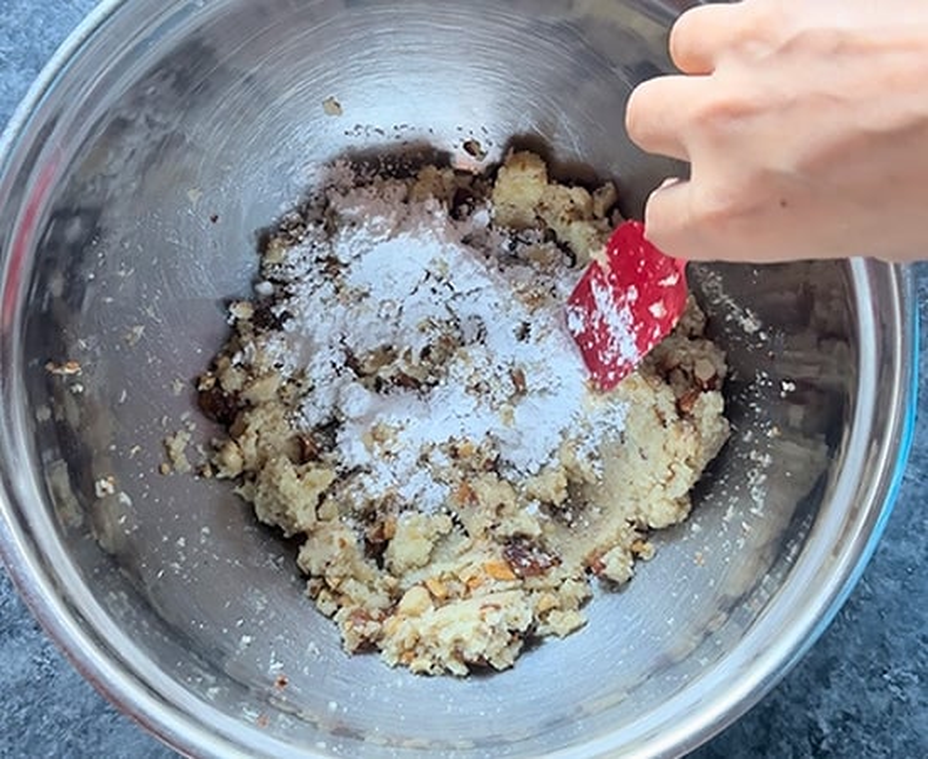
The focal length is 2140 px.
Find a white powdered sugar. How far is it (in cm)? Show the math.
Pixel: (417, 321)
Opposite edges: (296, 247), (596, 466)
Apparent size = √((596 - 296)² + (466 - 247)²) = 371 px
Actual size ≈ 15.0 cm
Depth = focal length × actual size / apparent size = 2140 × 15.0 / 371 = 86.5 cm
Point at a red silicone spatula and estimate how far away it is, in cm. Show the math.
Pixel: (625, 304)
Opposite edges: (596, 383), (643, 225)
Apparent size = √((643 - 596)² + (383 - 225)²) = 165 px
Actual size ≈ 6.3 cm
Depth = focal length × actual size / apparent size = 2140 × 6.3 / 165 = 81.7 cm
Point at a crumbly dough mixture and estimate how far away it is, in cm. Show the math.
Pixel: (453, 410)
Opposite edges: (326, 183), (574, 628)
Apparent size = √((574 - 326)² + (628 - 183)²) = 509 px
Actual size ≈ 20.3 cm
Depth = focal length × actual size / apparent size = 2140 × 20.3 / 509 = 85.3 cm
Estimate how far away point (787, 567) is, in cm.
79.1
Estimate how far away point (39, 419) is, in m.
0.784
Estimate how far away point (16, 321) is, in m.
0.775
